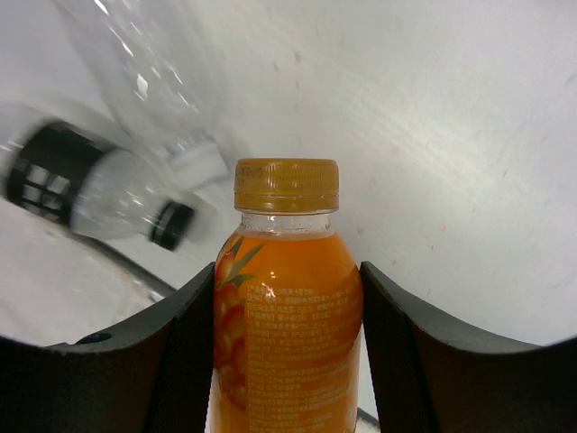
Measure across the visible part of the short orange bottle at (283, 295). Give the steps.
Physical size ≈ 5.1 cm
Edges: (215, 294), (362, 298)
Size in the image = √((362 - 215)² + (298 - 294)²) = 147 px
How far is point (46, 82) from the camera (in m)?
0.246
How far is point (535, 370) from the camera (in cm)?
4.4
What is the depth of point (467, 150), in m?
0.228
